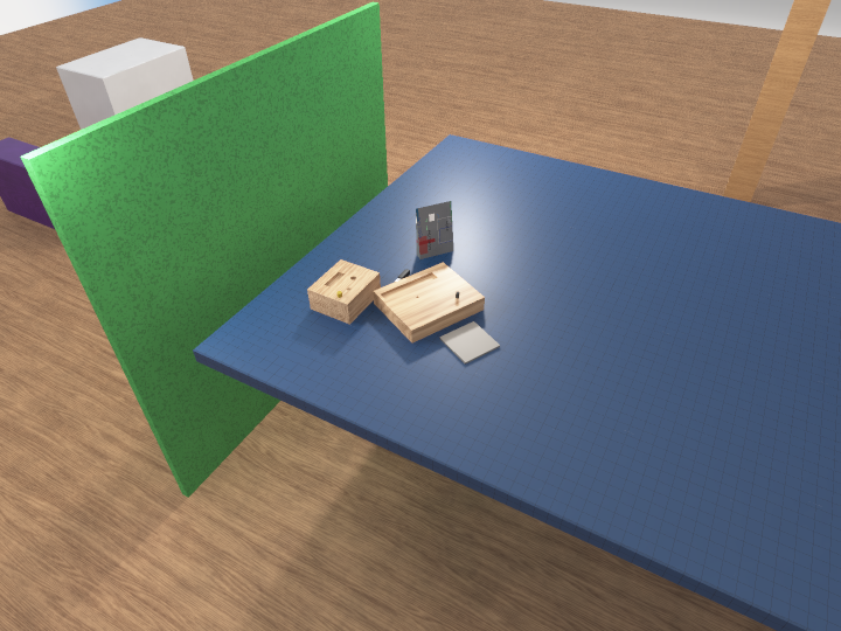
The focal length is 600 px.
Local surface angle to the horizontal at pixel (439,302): 0°
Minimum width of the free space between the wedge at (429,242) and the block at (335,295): 12.7 centimetres
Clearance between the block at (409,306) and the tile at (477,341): 1.8 centimetres
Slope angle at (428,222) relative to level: 80°
